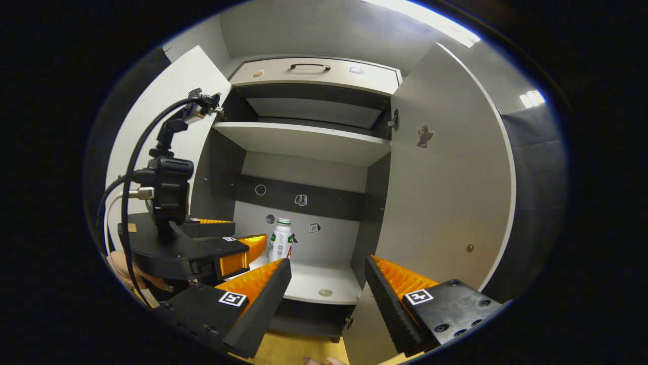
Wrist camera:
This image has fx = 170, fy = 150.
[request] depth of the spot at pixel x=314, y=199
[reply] 564 mm.
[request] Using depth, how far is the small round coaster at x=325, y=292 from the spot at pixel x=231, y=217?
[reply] 450 mm.
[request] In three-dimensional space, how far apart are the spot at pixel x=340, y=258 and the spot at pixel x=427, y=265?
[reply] 450 mm.
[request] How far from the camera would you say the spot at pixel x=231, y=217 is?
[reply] 535 mm.
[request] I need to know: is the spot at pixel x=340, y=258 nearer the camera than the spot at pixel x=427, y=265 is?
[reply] No.
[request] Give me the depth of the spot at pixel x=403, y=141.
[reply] 276 mm.
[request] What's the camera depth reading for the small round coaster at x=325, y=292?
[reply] 339 mm.
